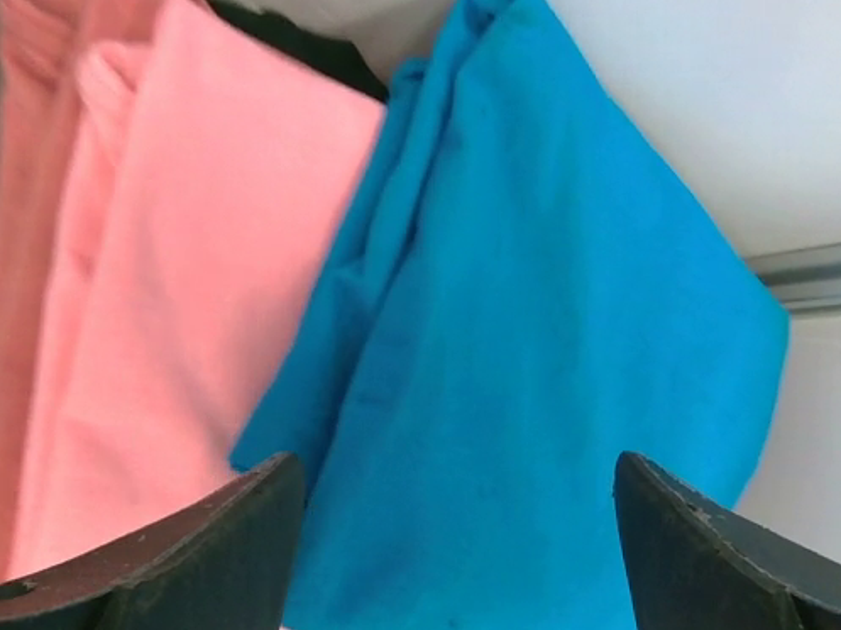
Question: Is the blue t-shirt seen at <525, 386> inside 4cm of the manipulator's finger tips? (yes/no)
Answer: no

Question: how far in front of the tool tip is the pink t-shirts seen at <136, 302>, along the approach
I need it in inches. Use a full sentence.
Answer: The gripper's remaining advance to be level with the pink t-shirts seen at <136, 302> is 1.7in.

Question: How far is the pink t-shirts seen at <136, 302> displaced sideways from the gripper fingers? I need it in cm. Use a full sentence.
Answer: The arm's lateral step to align the jaws with the pink t-shirts seen at <136, 302> is 8.2cm to the left.

